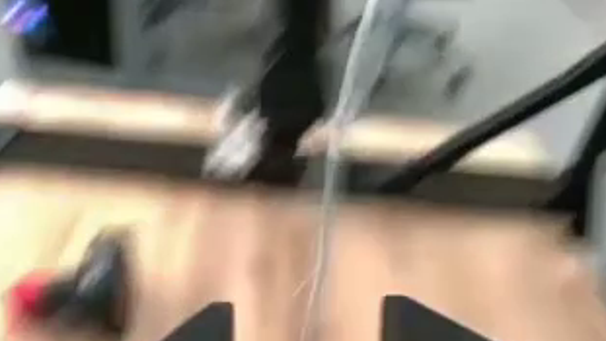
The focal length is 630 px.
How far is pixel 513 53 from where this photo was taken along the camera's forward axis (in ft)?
10.192

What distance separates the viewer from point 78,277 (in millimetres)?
549

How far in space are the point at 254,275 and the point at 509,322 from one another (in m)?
0.265

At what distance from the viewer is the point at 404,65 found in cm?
287.5

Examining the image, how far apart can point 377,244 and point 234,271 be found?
17.0 centimetres

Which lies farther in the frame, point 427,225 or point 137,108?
point 137,108

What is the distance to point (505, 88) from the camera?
281.7 centimetres

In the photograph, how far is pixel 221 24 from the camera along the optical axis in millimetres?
3121

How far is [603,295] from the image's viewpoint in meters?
0.704

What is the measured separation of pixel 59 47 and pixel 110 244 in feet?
7.373

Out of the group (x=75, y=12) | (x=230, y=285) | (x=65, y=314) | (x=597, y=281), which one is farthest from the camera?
(x=75, y=12)

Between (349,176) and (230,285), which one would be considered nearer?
(230,285)

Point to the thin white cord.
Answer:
[326, 211]

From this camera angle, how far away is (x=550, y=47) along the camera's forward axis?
323.1 cm

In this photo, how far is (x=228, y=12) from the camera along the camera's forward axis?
10.589 ft

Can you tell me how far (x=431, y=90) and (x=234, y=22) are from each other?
1.052 meters

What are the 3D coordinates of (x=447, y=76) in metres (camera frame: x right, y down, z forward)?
(0.617, -0.401, 2.842)

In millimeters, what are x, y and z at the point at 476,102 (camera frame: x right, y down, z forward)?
(704, -275, 2691)
